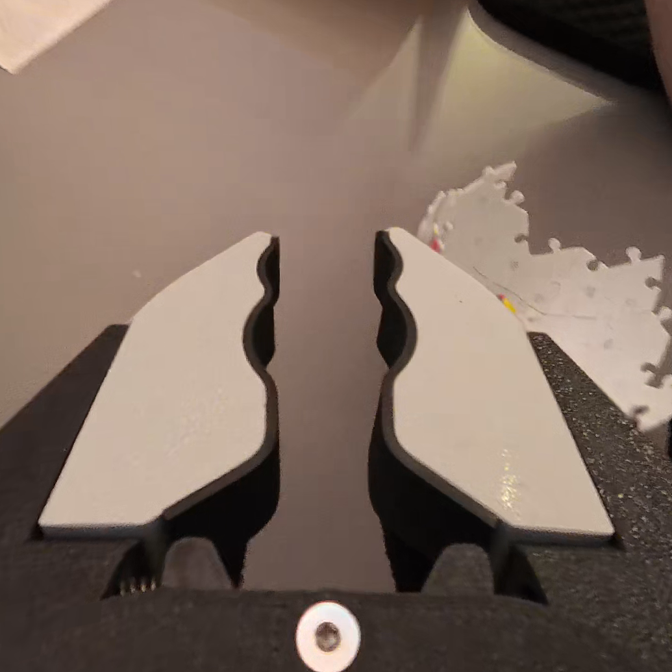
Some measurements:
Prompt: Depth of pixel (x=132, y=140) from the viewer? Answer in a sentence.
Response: In camera coordinates, pixel (x=132, y=140) has a depth of 28.9cm.

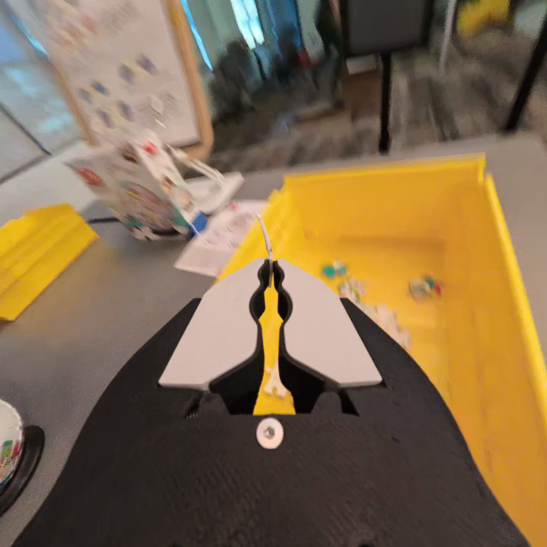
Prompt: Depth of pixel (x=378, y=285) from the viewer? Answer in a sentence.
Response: In camera coordinates, pixel (x=378, y=285) has a depth of 27.5cm.

